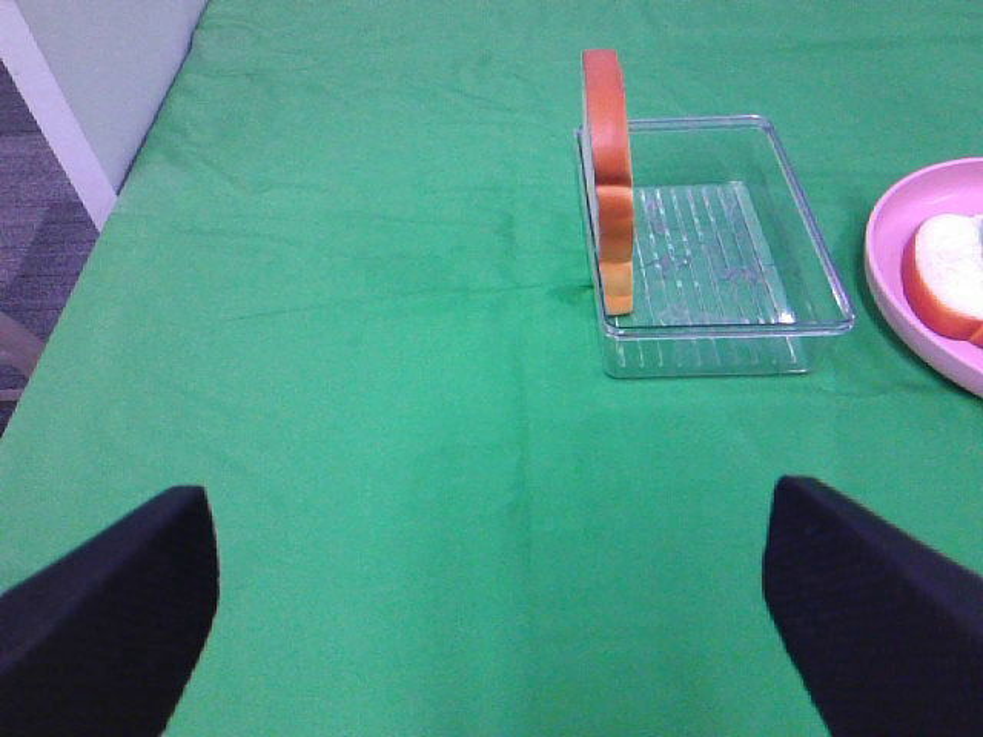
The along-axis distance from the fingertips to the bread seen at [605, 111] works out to 12 inches.
